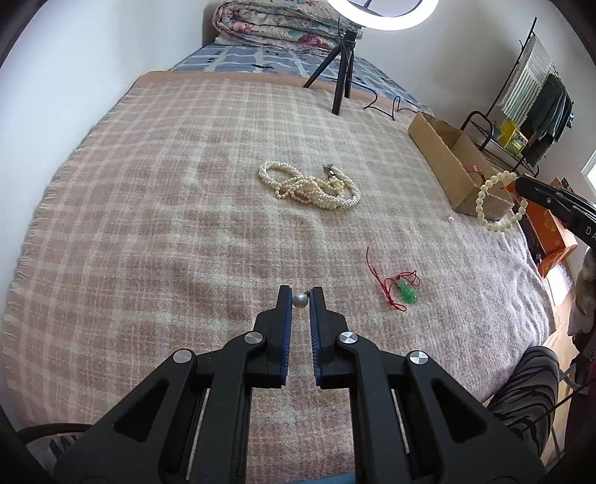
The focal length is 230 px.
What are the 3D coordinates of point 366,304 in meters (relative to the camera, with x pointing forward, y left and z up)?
(0.205, -0.064, -0.066)

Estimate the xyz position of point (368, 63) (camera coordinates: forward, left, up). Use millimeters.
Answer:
(1153, -460, 1130)

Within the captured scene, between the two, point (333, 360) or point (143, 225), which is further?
point (143, 225)

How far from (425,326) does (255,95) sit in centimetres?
48.5

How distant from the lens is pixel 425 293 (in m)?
0.224

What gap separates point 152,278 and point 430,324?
0.916 ft

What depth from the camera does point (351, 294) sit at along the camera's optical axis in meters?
0.208

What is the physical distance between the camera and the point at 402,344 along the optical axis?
187mm

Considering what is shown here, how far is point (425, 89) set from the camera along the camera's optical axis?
4.884 feet

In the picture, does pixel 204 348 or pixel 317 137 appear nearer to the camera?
pixel 204 348

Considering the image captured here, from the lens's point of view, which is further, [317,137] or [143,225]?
[317,137]

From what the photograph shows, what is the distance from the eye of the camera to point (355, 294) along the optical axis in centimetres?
20.9

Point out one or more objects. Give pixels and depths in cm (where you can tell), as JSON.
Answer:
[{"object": "pearl necklace", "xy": [311, 185]}, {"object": "green pendant", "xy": [406, 290], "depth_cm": 22.2}]

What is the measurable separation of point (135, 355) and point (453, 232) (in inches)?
16.32

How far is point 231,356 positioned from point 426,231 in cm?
29.5

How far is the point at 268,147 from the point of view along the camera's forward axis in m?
0.302

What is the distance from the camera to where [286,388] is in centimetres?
15.1

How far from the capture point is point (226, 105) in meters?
0.355
